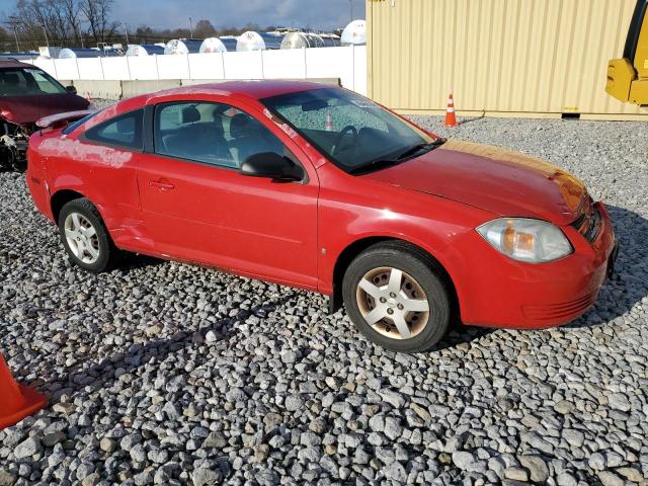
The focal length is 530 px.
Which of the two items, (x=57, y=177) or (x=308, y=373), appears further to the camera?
(x=57, y=177)

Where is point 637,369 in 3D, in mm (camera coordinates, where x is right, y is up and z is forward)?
(1818, -731, 3064)

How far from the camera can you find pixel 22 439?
268 centimetres

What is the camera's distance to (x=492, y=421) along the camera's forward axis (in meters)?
2.70

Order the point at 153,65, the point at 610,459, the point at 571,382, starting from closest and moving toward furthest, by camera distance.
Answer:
the point at 610,459, the point at 571,382, the point at 153,65

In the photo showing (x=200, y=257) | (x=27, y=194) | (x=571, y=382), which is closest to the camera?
(x=571, y=382)

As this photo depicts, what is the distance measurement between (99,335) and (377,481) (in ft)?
7.37

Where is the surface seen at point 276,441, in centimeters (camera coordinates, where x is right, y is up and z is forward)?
(-23, -98, 261)

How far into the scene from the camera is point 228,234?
145 inches

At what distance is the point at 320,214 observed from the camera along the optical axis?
10.7ft

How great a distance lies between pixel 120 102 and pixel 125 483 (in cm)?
294

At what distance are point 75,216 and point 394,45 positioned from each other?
11.1 m

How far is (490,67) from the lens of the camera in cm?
1255

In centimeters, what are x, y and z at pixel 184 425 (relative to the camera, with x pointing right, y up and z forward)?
(-73, -95, 275)

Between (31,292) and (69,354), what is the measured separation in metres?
1.27

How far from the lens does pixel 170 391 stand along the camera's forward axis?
3018 millimetres

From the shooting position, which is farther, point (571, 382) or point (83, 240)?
point (83, 240)

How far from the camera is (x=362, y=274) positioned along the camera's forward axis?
10.6 ft

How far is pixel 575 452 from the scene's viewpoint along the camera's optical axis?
2.48m

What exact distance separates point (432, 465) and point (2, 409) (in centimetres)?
224

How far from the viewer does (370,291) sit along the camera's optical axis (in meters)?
3.24

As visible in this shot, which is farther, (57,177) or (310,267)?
(57,177)

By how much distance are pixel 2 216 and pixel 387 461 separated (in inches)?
239
